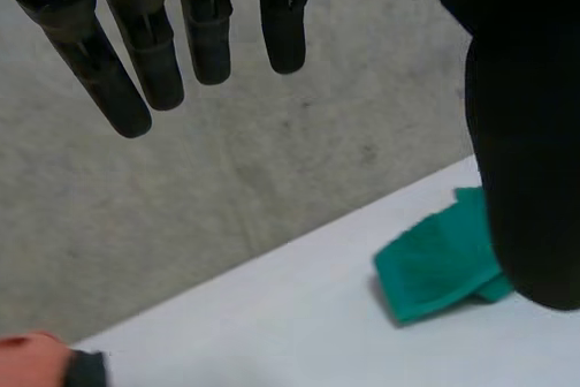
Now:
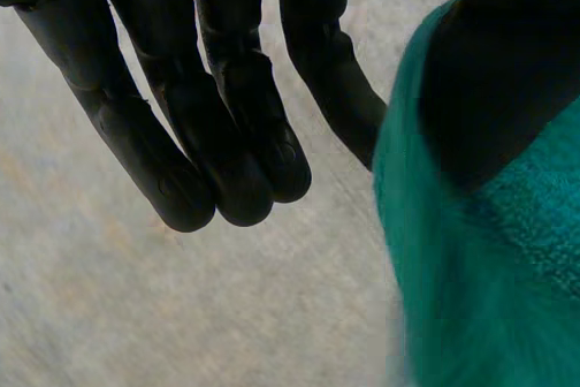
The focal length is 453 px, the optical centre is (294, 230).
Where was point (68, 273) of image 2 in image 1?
out of view
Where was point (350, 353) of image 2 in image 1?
[116, 239]
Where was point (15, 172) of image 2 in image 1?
out of view
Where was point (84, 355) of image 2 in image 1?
out of view
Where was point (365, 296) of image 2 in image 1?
[157, 180]
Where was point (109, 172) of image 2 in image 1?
out of view
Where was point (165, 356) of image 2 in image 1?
out of view
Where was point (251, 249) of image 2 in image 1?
[16, 64]
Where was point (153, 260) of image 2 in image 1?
out of view
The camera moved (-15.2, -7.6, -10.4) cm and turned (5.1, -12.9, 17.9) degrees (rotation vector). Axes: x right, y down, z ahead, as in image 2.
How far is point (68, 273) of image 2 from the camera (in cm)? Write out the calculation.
In image 1: out of view, so can't triangulate
Depth by eye ~ 58.7 cm
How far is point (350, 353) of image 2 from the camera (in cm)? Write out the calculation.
In image 1: (116, 239)
Lens distortion: small
Without the rotation = (116, 239) rotated by (-5.1, 12.9, -17.9) degrees = (240, 314)
Parallax in x = 240 - 350 = -110 px
Pixels from centre = 240 - 294 = -54 px
Depth = (focal length * move right - pixels from centre * move ahead) / parallax = (453 * (-15.2) - (-54) * (-10.4)) / (-110) = (-6885.6 - 561.6) / (-110) = -7447.2 / (-110) = 67.7 cm
